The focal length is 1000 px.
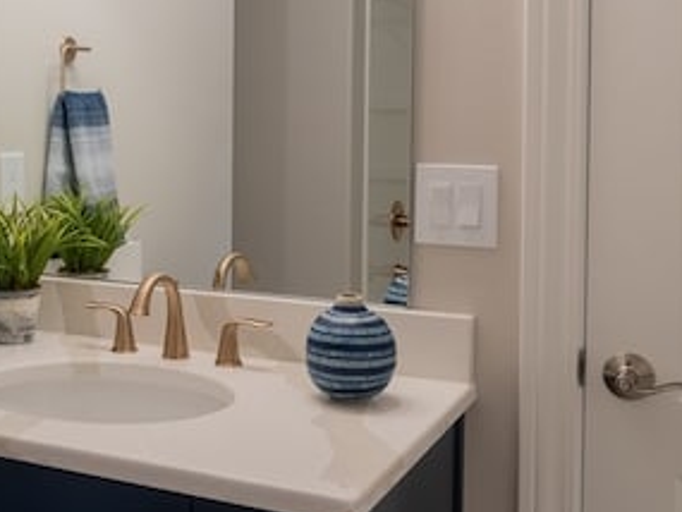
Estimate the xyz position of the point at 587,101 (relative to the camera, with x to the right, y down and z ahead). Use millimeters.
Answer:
(348, -224, 1503)

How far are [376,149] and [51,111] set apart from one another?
65 centimetres

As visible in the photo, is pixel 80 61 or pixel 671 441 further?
pixel 80 61

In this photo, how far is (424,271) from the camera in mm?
1593

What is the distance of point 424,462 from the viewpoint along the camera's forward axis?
1434 mm

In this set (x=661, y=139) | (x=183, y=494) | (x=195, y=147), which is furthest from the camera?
(x=195, y=147)

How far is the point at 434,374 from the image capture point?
1579 millimetres

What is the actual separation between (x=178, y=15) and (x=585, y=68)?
27.7 inches

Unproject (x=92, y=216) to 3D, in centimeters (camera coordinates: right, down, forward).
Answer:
(-46, -7, 184)

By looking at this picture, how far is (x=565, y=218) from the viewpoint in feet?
4.95

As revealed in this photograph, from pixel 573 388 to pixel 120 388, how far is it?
26.8 inches

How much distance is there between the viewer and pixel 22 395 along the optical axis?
156cm

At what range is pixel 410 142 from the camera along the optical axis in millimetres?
1577

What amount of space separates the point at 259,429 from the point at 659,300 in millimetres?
607

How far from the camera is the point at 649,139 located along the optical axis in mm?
1489

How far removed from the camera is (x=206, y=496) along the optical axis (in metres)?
1.14

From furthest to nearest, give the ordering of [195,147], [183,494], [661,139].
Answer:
[195,147] → [661,139] → [183,494]

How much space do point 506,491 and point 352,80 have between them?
66 cm

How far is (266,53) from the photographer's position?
1.68 meters

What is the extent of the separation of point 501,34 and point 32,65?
872mm

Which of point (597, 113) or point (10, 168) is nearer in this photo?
point (597, 113)

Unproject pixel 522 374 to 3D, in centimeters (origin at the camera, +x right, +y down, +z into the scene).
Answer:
(26, 17, 154)

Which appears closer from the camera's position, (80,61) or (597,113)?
(597,113)
